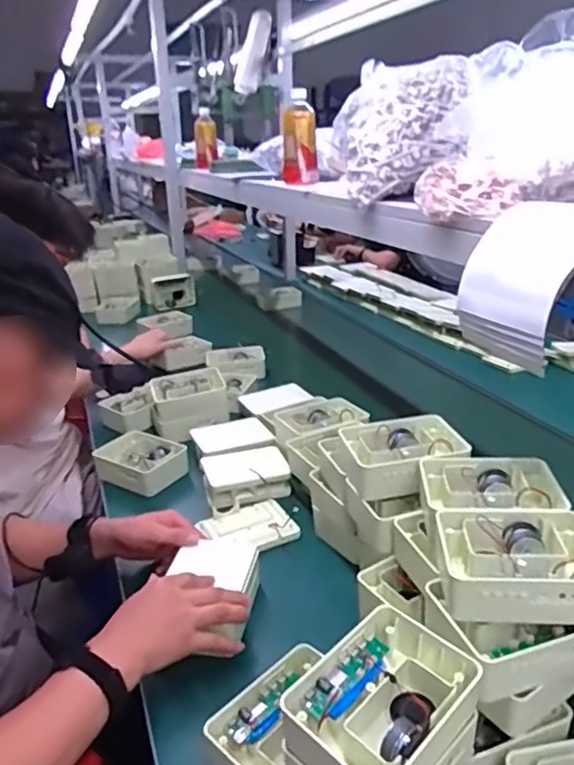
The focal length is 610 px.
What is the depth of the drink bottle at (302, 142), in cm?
126.1
